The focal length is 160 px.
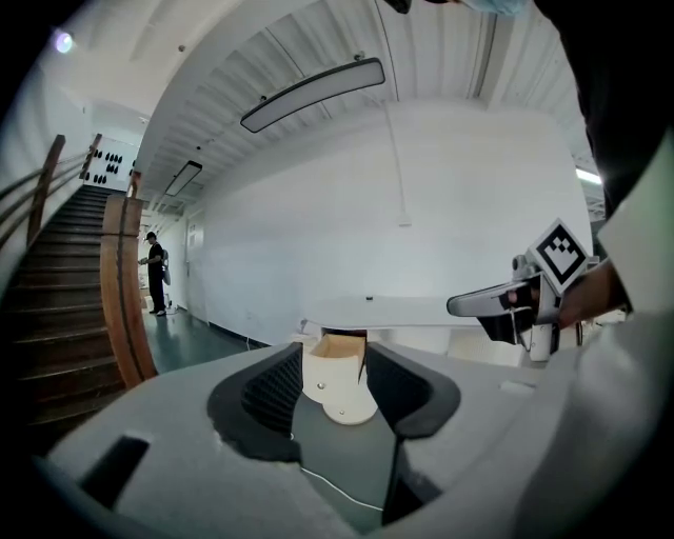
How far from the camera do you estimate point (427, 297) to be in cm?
108.5

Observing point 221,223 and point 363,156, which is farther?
point 221,223

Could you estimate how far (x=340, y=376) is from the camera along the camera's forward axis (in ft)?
1.699

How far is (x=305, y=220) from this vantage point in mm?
1487

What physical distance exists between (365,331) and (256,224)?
1.691 m

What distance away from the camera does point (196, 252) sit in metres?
2.457

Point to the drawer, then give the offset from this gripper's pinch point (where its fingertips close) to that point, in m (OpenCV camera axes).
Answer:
[339, 364], offset (0.002, 0.304, 0.416)

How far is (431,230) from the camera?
3.527 ft

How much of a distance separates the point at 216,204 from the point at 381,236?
8.738 feet

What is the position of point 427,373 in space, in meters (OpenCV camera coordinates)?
(0.044, 0.052, 0.063)

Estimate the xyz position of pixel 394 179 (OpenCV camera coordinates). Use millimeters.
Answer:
(473, -721, 1170)

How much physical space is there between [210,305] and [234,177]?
84.35 inches

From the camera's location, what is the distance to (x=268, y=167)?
5.622 feet

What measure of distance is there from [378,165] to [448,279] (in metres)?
1.089

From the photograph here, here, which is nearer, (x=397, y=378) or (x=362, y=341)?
(x=397, y=378)

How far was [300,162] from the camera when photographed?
1.523 metres

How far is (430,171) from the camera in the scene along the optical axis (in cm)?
106.0

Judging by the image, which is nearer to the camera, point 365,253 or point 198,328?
point 365,253
